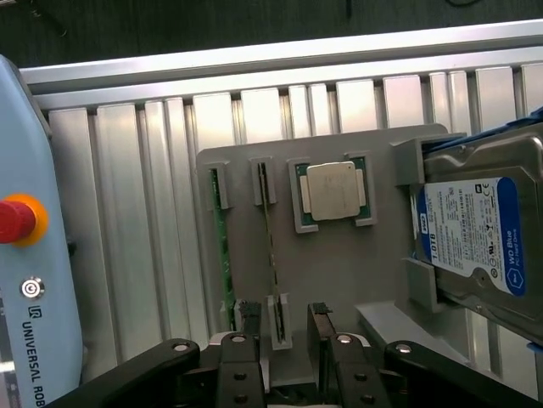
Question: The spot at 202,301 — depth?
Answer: 27.9 centimeters.

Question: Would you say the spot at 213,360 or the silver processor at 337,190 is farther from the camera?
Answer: The silver processor at 337,190.

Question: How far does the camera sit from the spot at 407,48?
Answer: 27.9 centimeters.

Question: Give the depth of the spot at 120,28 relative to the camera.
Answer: 110.8 centimeters.

